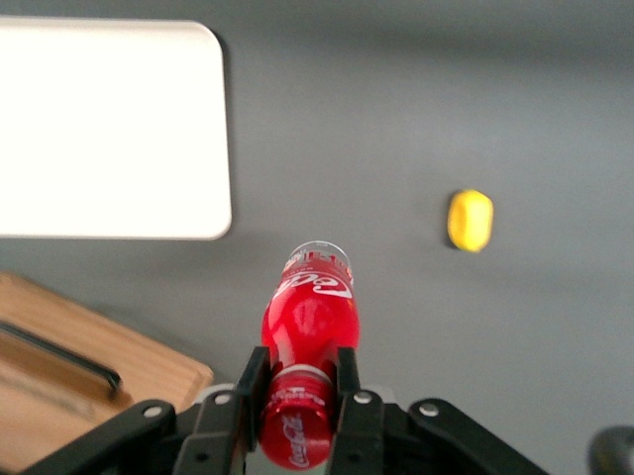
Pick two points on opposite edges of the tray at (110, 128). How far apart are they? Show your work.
True size ≈ 27.5 cm
Edges: (116, 21), (116, 238)
Size in pixels = 238 − 21 = 217 px
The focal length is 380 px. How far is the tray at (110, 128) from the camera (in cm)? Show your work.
Distance = focal length × true size / size in pixels = 380 × 27.5 / 217 = 48.2 cm
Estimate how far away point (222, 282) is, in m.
0.554
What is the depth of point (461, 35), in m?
0.463
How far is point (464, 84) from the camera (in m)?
0.479
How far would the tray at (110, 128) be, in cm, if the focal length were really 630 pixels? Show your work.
Distance = focal length × true size / size in pixels = 630 × 27.5 / 217 = 79.8 cm
